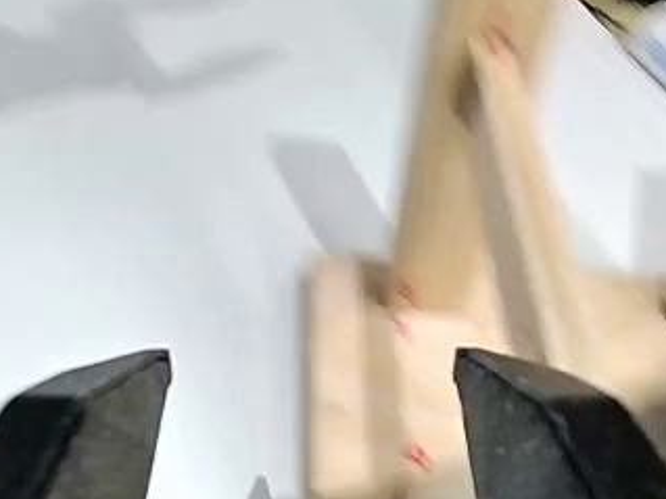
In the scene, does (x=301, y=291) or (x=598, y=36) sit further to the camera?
(x=598, y=36)

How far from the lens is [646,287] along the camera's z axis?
0.309 m

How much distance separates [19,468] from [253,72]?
0.341 m

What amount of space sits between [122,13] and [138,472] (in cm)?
35.8

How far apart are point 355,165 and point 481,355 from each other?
0.258 metres

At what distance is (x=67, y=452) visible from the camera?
0.064 metres

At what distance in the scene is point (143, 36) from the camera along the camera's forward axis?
378mm

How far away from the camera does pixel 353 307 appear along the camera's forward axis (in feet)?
0.860

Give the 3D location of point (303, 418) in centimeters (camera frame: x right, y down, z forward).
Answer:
(-1.2, 6.8, 24.8)

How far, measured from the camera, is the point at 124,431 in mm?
81

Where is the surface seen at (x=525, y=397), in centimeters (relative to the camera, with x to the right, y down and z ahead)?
(2.3, 1.8, 7.5)

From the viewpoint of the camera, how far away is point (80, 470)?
66 millimetres

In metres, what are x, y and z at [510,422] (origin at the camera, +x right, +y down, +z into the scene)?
(0.022, 0.022, 0.079)

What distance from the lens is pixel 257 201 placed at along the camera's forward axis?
12.45 inches

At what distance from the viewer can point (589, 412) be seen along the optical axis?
6.9 centimetres

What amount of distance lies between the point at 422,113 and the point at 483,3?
1.41 inches

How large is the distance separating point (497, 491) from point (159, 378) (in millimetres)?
53

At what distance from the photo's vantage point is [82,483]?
0.217 ft

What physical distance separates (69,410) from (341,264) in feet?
0.695

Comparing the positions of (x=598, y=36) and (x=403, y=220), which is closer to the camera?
(x=403, y=220)
